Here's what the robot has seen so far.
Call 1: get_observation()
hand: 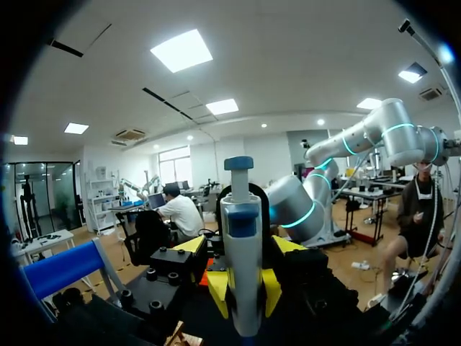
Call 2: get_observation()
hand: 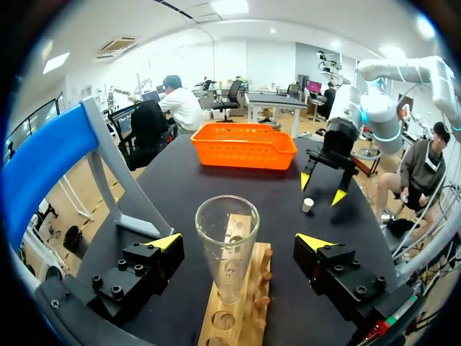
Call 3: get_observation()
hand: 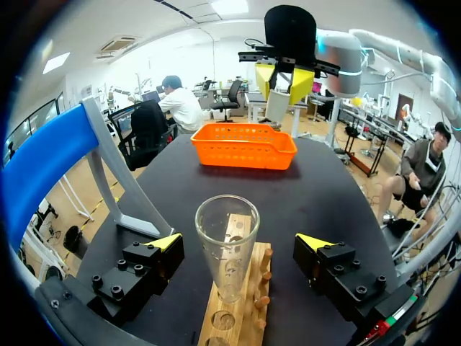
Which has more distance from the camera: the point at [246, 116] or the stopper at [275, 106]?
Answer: The point at [246, 116], it's more distant.
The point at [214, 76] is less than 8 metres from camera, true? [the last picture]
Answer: yes
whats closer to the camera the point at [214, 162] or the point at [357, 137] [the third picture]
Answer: The point at [214, 162] is nearer the lens.
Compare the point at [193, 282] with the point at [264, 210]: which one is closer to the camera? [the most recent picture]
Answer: It looks like the point at [193, 282] is nearer.
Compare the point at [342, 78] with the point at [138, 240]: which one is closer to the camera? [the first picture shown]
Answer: Going with the point at [138, 240].
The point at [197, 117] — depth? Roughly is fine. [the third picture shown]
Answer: I'd say 1.6 metres.
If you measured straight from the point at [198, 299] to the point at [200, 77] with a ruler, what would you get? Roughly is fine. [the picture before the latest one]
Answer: Close to 5.6 metres.
